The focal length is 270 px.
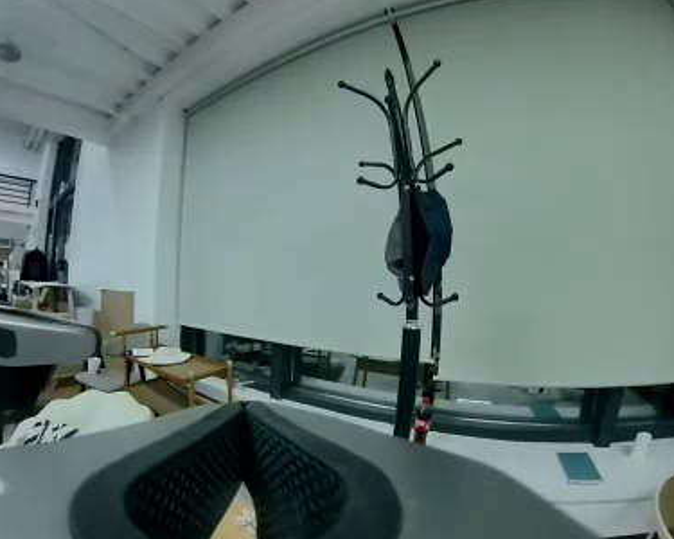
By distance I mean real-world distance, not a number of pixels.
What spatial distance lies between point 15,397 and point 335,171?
1.443m

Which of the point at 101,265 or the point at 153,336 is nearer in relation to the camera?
the point at 153,336

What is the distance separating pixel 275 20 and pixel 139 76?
4.516 ft

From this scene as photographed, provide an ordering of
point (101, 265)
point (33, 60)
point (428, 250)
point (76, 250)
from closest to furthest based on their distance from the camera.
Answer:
point (428, 250), point (33, 60), point (101, 265), point (76, 250)

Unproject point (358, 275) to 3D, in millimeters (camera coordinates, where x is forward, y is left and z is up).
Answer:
(1322, -103, -29)

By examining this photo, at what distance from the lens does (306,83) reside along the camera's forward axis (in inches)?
57.77

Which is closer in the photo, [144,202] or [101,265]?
[144,202]

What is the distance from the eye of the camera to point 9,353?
0.090 metres

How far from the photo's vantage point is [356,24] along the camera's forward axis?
52.24 inches

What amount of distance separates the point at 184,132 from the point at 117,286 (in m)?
1.488

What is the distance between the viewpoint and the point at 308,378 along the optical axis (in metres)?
1.731

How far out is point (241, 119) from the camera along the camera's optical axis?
1643mm

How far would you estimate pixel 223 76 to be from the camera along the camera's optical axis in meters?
1.618

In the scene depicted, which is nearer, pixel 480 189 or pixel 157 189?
pixel 480 189

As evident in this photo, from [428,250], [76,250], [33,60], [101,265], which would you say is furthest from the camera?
[76,250]

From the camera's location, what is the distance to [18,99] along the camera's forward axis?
1073mm

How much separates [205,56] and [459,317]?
6.944 ft

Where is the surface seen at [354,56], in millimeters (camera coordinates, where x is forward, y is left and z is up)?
(1359, -178, 1190)

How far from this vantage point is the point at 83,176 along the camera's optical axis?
2.301 m

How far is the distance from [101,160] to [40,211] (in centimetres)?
390.3

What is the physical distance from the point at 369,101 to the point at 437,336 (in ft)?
3.834

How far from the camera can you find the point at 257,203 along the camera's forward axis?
1552 mm

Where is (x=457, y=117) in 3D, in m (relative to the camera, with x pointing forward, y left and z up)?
(1.180, -0.581, 0.669)
